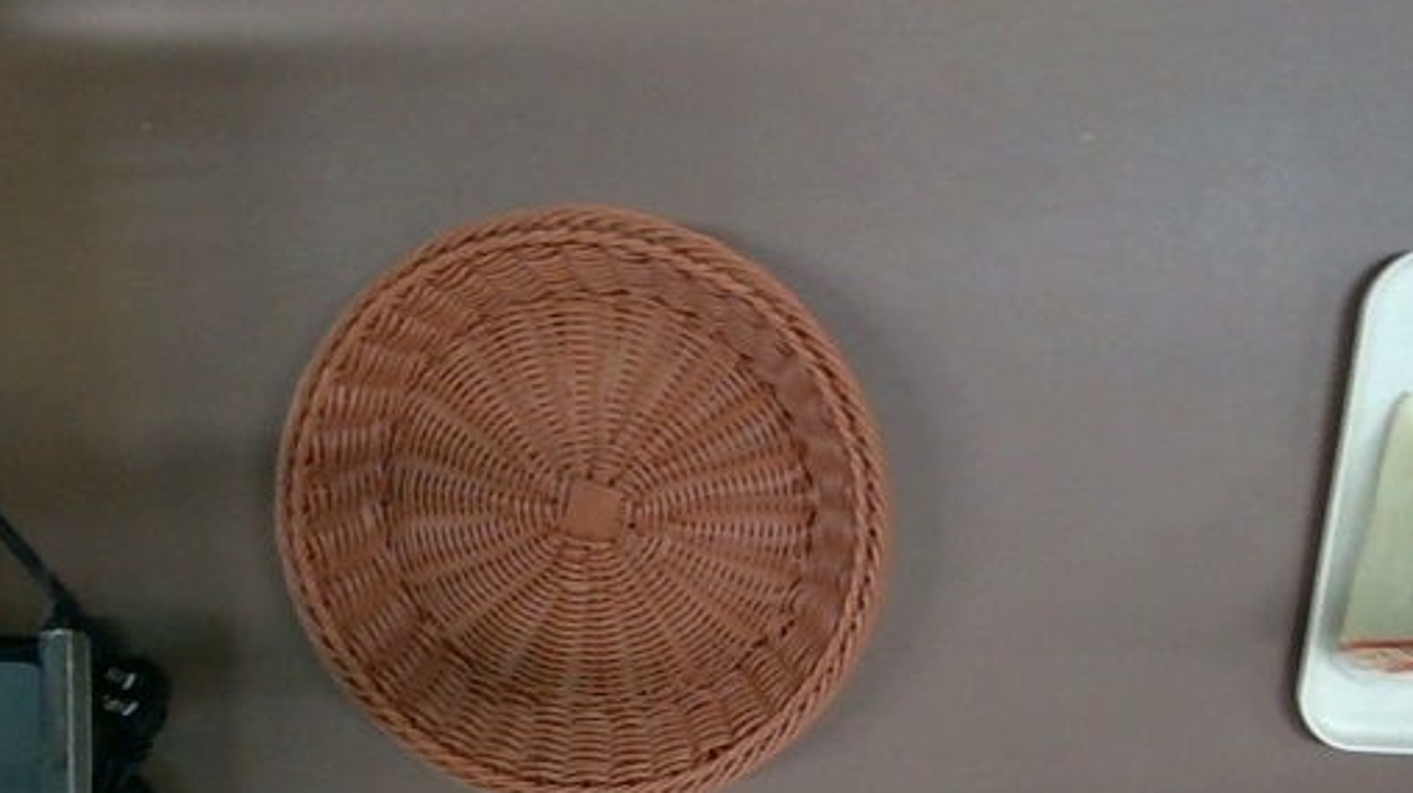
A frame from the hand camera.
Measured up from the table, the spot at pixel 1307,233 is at 0 inches.
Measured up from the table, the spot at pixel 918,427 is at 0 inches.
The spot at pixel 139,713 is 1 inch above the table.
